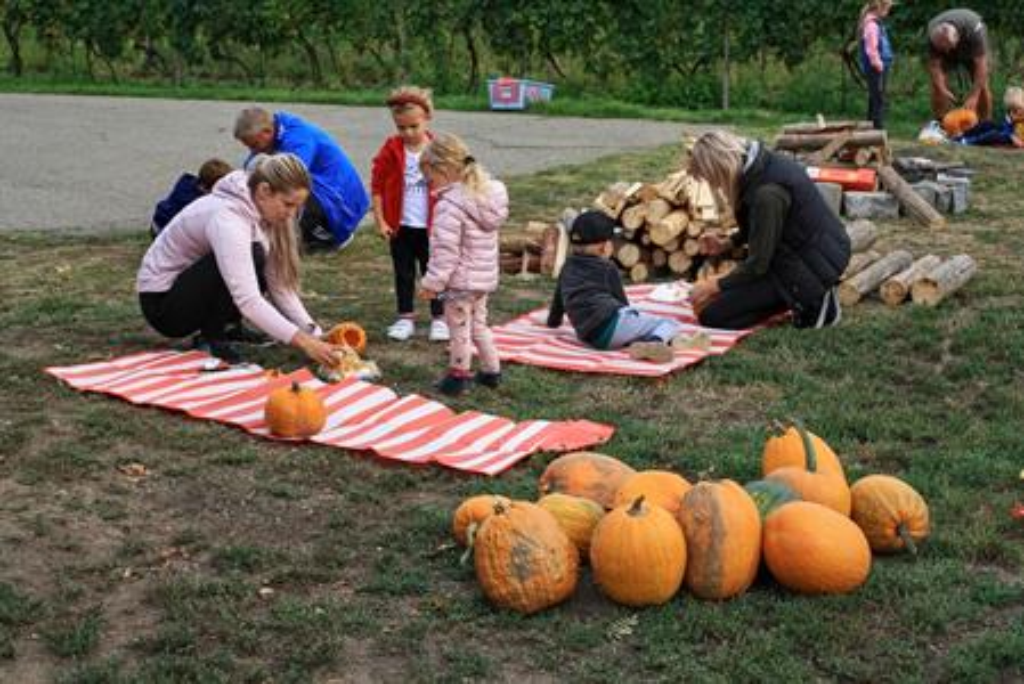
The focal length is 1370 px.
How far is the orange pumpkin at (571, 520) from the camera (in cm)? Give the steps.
Endpoints: (539, 497), (587, 555)
Actual size: about 22.7 cm
Apparent size = sqrt((587 - 539)^2 + (555 - 497)^2) = 75 px
Distance from the camera = focal length * actual size / apparent size = 1370 * 22.7 / 75 = 414.7 cm
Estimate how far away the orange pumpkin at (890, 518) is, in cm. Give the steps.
Endpoints: (851, 513), (930, 513)
Actual size: about 24.7 cm
Apparent size = 930 - 851 = 79 px
Distance from the camera = focal length * actual size / apparent size = 1370 * 24.7 / 79 = 428.3 cm
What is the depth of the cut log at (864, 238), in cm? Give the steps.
Endpoints: (862, 219), (862, 251)
Actual size: about 22.0 cm
Apparent size = 251 - 219 = 32 px
Distance from the camera = focal length * actual size / apparent size = 1370 * 22.0 / 32 = 941.9 cm
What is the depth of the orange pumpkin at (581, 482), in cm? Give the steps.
Endpoints: (546, 466), (622, 485)
Actual size: about 25.2 cm
Apparent size = sqrt((622 - 546)^2 + (485 - 466)^2) = 78 px
Distance from the camera = focal length * actual size / apparent size = 1370 * 25.2 / 78 = 442.6 cm
